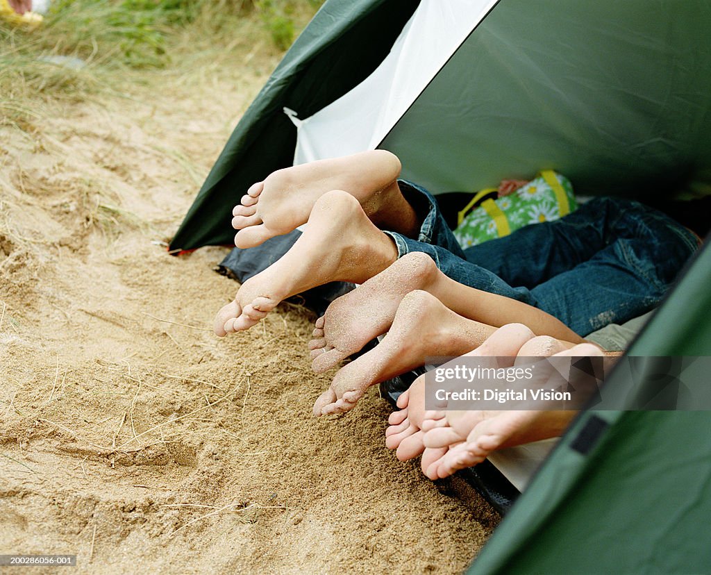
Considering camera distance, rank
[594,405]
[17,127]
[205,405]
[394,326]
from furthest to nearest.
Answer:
[17,127], [205,405], [394,326], [594,405]

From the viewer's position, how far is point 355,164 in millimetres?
1255

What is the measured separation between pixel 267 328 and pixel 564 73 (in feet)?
3.40

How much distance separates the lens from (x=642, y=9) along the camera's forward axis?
1546 millimetres

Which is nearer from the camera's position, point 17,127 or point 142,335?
point 142,335

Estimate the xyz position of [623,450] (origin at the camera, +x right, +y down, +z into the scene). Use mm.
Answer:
(315, 192, 769)

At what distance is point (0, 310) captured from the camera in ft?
4.59

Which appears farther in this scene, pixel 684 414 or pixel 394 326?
pixel 394 326

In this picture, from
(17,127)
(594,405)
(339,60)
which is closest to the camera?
(594,405)

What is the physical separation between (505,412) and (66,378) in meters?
0.86

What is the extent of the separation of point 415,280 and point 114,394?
64 cm

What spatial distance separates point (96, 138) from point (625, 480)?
2121mm

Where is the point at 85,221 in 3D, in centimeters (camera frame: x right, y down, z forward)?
(-77, -19, 185)

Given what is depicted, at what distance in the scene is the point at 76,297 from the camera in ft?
5.13

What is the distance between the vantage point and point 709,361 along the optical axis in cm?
78

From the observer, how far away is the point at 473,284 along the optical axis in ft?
4.24

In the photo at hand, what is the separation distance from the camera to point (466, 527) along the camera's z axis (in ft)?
3.77

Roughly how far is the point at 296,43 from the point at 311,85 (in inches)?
4.3

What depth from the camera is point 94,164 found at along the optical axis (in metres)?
2.16

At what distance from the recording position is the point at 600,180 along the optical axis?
199cm

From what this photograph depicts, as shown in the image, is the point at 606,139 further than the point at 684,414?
Yes

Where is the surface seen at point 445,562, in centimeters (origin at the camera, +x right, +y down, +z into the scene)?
(15, 45, 107)

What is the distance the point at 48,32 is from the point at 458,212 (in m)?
2.00
